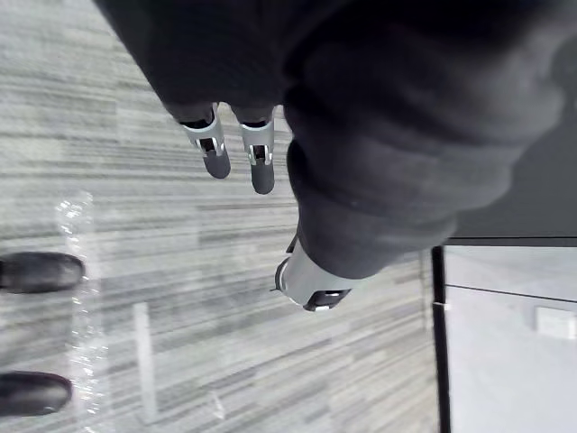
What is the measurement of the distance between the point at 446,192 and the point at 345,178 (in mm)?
24

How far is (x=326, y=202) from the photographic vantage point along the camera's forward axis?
72 mm

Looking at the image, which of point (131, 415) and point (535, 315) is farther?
point (535, 315)

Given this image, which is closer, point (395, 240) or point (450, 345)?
point (395, 240)

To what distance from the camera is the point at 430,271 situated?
3.513 feet

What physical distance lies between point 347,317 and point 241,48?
904 millimetres

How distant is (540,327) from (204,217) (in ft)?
3.258

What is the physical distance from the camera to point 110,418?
50.3 centimetres

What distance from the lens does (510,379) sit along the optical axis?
84.6 cm

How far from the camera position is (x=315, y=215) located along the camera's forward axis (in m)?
0.079

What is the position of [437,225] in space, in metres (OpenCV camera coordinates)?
(0.041, 0.000, 0.078)

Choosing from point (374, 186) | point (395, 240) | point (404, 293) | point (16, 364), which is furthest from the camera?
point (404, 293)

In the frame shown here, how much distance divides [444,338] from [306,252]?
1159 millimetres

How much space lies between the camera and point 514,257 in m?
0.835

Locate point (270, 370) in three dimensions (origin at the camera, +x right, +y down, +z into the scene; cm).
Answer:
(-6.5, 38.2, 71.5)

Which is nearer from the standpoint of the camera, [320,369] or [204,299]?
[204,299]

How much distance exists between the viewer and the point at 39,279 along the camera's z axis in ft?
1.424

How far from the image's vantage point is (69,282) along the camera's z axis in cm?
46.4

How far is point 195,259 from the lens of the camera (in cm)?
58.4

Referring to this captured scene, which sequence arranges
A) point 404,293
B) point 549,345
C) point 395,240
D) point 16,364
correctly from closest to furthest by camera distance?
point 395,240 < point 16,364 < point 549,345 < point 404,293

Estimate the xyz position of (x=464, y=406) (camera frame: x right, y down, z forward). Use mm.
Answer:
(596, 638, 951)

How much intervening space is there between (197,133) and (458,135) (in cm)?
12.2

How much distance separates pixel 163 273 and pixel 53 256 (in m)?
0.174
